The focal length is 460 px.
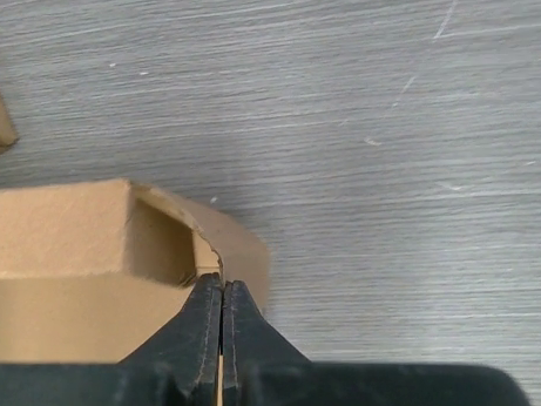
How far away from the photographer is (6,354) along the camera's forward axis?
0.857 feet

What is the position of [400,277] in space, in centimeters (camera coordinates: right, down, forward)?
(7.1, 4.1, 25.6)

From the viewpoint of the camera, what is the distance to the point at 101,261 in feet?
0.478

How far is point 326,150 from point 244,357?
19.8 cm

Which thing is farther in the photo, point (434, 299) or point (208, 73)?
point (208, 73)

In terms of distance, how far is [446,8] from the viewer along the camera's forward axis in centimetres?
27.0

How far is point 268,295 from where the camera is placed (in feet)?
0.847

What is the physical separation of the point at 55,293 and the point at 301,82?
19.1 cm

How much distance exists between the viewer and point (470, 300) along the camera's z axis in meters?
0.252

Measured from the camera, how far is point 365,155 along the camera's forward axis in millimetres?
265

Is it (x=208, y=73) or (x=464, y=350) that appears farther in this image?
(x=208, y=73)

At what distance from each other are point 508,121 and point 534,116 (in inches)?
0.51

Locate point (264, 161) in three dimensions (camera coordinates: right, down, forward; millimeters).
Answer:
(-4, -24, 269)

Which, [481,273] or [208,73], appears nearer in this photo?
[481,273]

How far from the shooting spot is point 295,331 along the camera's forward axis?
257 millimetres

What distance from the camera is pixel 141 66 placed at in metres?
0.282

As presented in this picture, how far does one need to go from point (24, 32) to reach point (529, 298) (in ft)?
1.117

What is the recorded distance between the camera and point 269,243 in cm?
26.4

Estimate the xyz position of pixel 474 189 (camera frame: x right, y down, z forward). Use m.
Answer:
(0.110, -0.007, 0.258)

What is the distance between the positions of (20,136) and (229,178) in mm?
140

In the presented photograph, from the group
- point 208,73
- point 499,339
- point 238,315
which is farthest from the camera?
point 208,73

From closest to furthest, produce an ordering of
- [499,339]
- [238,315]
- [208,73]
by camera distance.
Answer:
[238,315] < [499,339] < [208,73]

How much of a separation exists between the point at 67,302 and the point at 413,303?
0.199 m
